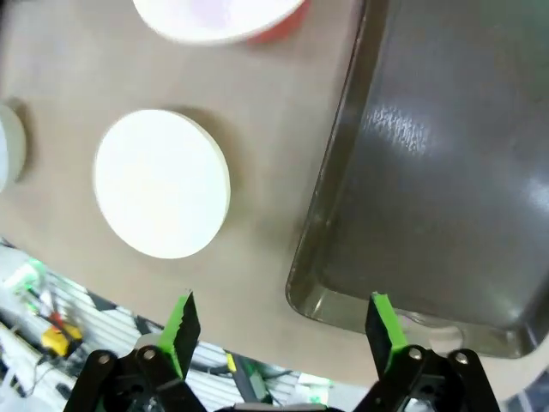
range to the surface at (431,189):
22.5 centimetres
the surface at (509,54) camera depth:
17.2 centimetres
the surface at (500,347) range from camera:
25.0 centimetres
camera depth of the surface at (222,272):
28.8 centimetres
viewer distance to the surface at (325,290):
27.2 centimetres
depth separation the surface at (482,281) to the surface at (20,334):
44.7 centimetres
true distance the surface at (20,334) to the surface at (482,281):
115.1 centimetres
